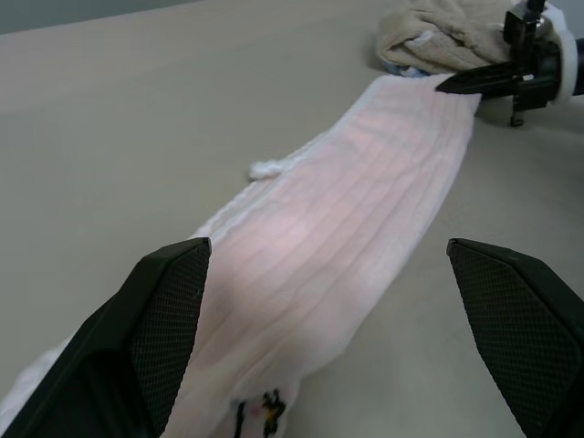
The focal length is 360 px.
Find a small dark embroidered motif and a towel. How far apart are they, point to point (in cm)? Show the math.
Small dark embroidered motif: at (272, 405), depth: about 16.4 cm
Towel: at (313, 242), depth: about 22.6 cm
Difference across the image: about 7.4 cm
Depth difference = 22.6 - 16.4 = 6.2 cm
Distance = sqrt(difference across the image^2 + depth difference^2) = sqrt(7.4^2 + 6.2^2) = 9.7 cm
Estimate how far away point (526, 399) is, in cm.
7.0
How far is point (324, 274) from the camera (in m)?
0.211
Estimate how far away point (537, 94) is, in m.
0.340
